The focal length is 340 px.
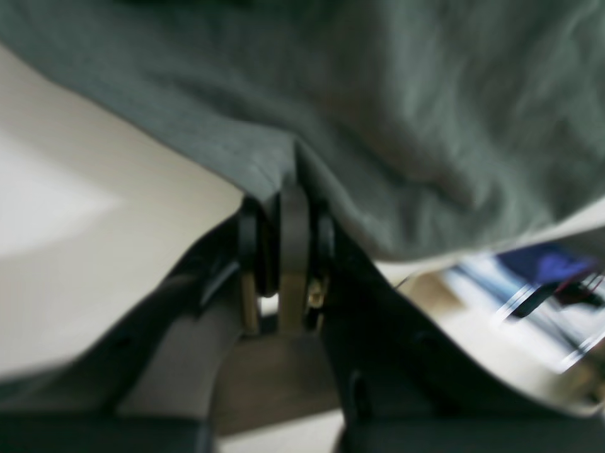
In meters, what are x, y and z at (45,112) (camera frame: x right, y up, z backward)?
(-0.070, 0.031, -0.089)

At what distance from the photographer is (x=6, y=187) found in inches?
3.76

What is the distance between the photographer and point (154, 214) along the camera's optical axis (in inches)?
4.29

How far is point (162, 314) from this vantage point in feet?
0.214

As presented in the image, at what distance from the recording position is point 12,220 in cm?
10.0

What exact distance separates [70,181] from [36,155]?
0.011 meters

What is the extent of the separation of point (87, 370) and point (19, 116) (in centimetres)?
7.7

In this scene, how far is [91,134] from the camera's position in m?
0.094

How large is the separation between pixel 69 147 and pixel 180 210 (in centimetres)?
3.6

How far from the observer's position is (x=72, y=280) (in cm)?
11.3

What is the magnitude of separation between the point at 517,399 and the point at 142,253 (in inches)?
4.25

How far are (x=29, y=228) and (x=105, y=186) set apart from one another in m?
0.029

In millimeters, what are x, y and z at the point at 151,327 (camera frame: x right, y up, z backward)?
(-28, -19, -62)

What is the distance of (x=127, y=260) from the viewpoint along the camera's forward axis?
0.114 m

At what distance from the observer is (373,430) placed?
0.128 feet

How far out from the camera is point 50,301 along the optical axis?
4.53 inches

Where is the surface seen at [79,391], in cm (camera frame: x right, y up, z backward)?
(-3.4, -2.5, -4.9)
